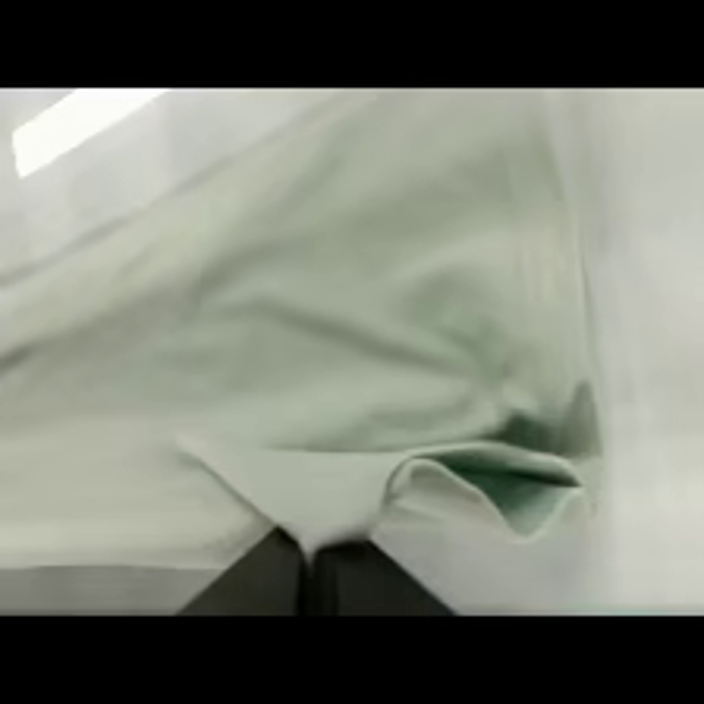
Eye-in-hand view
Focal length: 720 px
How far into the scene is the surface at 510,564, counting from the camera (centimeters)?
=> 28.4 centimeters
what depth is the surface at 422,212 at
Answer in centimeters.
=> 28.9 centimeters
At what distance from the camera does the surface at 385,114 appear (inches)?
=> 11.8 inches
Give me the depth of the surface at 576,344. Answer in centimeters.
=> 26.7 centimeters
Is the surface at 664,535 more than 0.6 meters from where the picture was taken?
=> no
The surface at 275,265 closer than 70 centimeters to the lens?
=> yes
